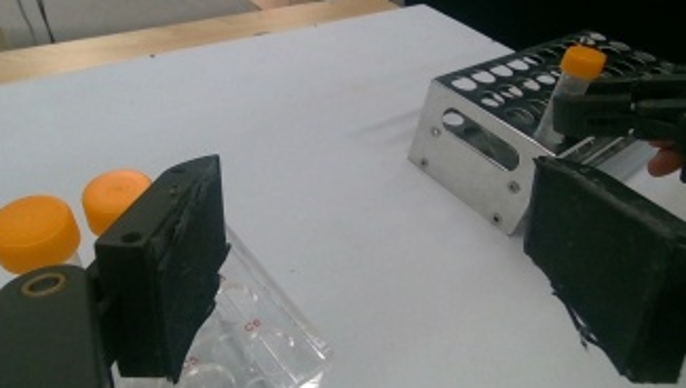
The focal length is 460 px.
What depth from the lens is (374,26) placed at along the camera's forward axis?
56.7 cm

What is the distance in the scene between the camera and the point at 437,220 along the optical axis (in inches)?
12.92

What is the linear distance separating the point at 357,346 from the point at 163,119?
0.785 ft

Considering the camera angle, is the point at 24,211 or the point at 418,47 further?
the point at 418,47

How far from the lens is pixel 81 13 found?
1923 mm

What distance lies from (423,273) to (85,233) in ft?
0.681

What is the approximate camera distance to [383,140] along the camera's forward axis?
0.390 metres

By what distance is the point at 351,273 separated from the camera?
28.2cm

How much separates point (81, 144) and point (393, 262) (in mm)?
239

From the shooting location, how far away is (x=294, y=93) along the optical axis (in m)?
0.423

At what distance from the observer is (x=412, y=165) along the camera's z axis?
1.214 feet

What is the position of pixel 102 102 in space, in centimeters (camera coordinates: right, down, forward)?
(-19.8, -7.6, 36.8)

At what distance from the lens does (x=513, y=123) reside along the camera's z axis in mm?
298

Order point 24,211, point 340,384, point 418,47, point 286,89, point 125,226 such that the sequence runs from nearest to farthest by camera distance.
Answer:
point 125,226 < point 24,211 < point 340,384 < point 286,89 < point 418,47

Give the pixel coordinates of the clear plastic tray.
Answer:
[243,378]

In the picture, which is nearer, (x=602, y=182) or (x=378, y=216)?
(x=602, y=182)

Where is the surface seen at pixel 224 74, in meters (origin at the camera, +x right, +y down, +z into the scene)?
(-0.112, -0.114, 0.429)
